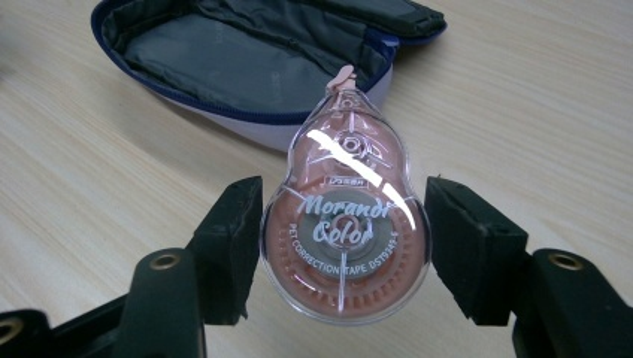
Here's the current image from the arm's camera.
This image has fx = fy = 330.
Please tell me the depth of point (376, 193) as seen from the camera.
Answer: 8.8 centimetres
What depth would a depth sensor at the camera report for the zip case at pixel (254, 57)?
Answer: 27.1 centimetres
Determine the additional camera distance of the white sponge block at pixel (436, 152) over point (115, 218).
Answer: No white sponge block in view
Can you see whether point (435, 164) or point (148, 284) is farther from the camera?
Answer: Point (435, 164)
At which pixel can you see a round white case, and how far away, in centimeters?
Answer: Not in frame
